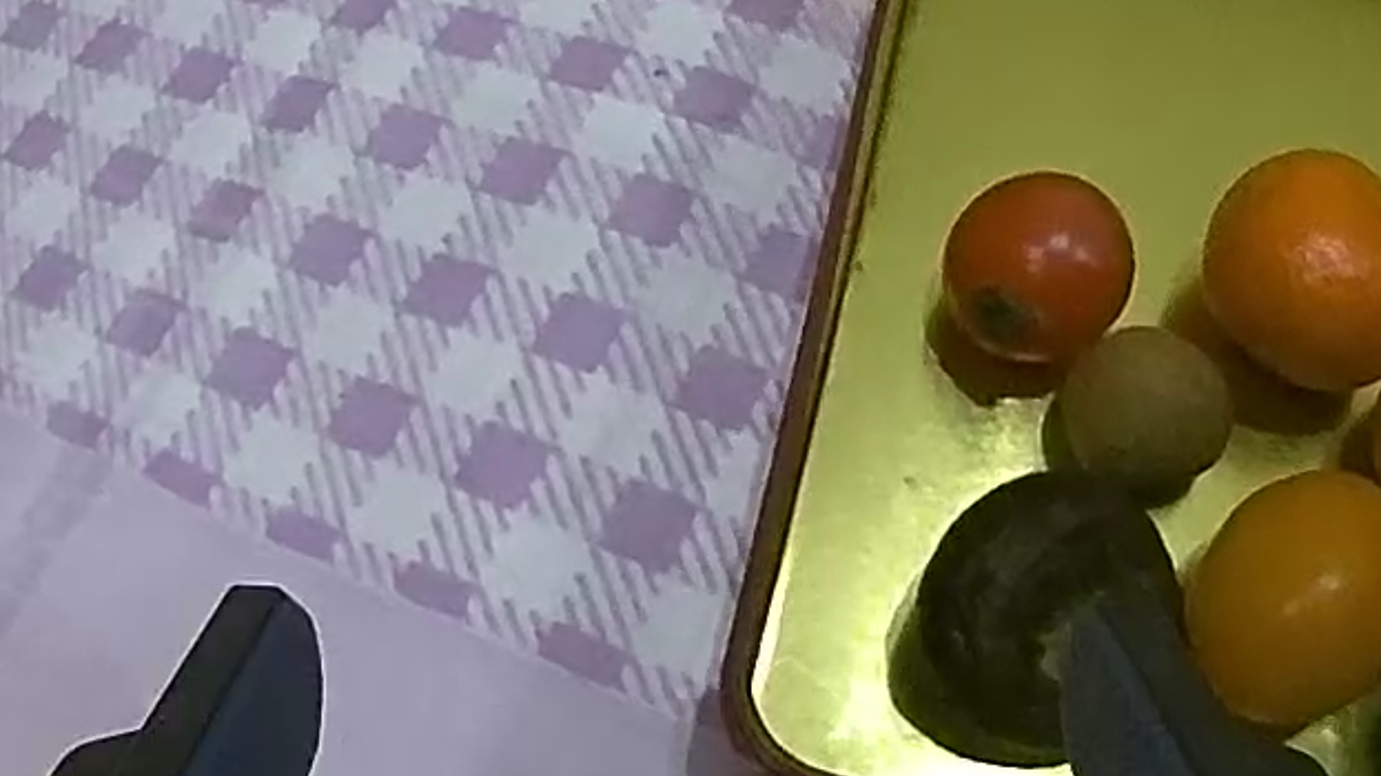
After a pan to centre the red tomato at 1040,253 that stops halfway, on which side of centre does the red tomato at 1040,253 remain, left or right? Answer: right
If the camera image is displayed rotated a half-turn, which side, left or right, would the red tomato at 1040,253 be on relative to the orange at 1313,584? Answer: right
